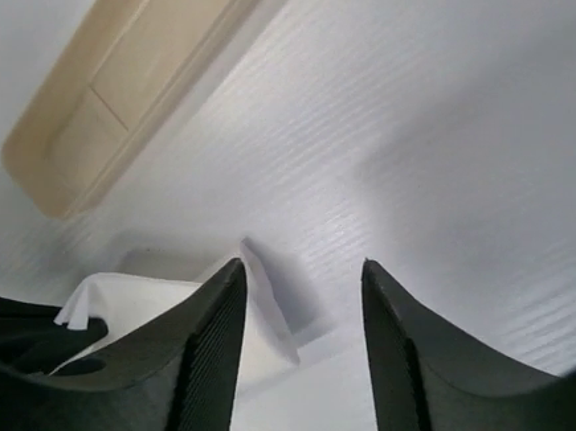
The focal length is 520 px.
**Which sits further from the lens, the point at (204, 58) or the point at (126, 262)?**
point at (126, 262)

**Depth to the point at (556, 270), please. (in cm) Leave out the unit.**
19.2

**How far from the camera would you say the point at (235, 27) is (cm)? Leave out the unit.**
22.0

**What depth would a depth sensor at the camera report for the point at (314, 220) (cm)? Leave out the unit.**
22.5

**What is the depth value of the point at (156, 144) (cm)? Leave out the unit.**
24.8

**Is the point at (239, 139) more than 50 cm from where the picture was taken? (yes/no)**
No.

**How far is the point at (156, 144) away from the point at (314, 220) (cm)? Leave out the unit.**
8.5

